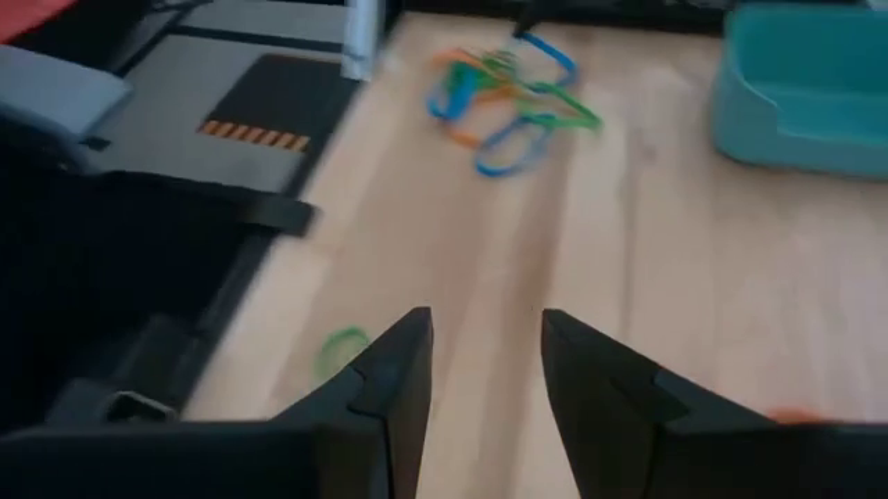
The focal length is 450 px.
Seen from the gripper's frame, the fingertips reach the turquoise basket near column 799, row 92 by moving ten inches to the right, two inches up and eleven inches forward.
